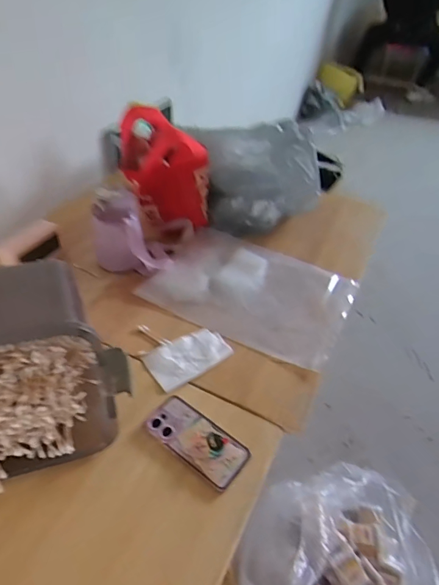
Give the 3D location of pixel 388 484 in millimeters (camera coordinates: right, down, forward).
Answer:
(428, 485, 1080)

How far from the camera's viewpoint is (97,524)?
1.866ft

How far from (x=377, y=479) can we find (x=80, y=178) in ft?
3.817

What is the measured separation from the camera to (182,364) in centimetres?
77.3

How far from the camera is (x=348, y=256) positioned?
47.32 inches

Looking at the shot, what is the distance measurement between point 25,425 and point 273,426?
0.372m

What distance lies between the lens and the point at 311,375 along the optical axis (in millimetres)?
767

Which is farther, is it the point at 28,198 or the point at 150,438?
the point at 28,198

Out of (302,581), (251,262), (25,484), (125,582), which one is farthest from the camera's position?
(251,262)

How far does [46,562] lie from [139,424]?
0.212 meters

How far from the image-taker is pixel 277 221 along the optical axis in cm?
111.3

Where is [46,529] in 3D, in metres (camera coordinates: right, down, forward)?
(-0.226, 0.310, 0.559)

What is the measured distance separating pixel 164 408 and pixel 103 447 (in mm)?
111

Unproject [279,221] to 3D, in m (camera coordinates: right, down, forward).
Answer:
(0.158, -0.186, 1.120)

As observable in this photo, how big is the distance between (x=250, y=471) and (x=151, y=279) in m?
0.453

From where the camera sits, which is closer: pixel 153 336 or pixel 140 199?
pixel 153 336

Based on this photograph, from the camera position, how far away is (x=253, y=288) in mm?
942

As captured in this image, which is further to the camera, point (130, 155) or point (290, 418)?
point (130, 155)

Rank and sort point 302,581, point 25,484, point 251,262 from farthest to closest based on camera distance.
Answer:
point 251,262 → point 302,581 → point 25,484

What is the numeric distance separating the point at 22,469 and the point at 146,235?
60.6 cm

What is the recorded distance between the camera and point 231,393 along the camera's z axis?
2.406 feet

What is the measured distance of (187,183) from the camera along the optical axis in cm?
100.7

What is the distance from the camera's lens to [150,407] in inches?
27.52
